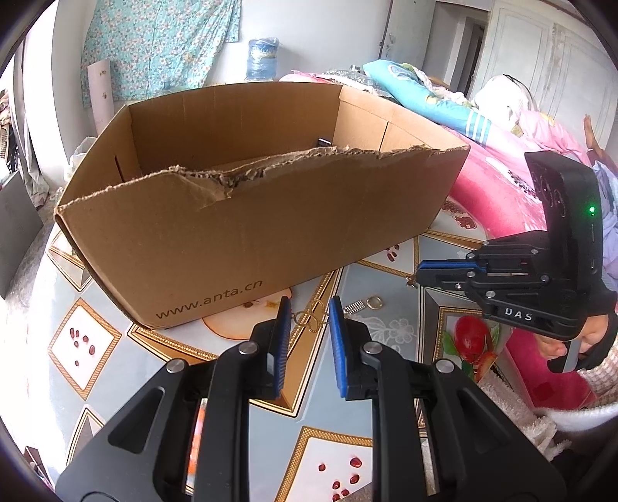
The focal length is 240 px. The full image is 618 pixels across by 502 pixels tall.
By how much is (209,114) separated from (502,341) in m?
0.413

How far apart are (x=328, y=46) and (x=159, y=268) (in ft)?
8.151

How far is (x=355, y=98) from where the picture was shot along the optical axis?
0.282 meters

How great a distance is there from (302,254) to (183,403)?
11.7 cm

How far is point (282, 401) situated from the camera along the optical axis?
0.404 feet

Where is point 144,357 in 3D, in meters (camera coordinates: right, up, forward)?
(-0.116, -0.078, 0.123)

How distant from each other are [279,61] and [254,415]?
2.323 m

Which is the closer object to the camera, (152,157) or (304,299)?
(304,299)

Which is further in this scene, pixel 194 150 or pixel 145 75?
pixel 145 75

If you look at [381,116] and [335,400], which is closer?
[335,400]

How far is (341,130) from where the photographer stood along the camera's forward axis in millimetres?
334

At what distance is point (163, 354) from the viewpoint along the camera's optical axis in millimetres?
128

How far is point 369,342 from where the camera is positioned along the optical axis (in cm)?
8.3

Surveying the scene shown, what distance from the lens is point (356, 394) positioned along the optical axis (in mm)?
69

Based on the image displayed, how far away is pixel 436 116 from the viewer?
0.606 metres

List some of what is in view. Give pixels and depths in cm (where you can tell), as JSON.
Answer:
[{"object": "gold ring", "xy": [374, 302]}, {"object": "brown cardboard box", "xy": [247, 216], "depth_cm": 10.9}]

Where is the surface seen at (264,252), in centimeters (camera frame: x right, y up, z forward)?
(-2.7, -0.3, 13.5)

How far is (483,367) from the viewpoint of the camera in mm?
145
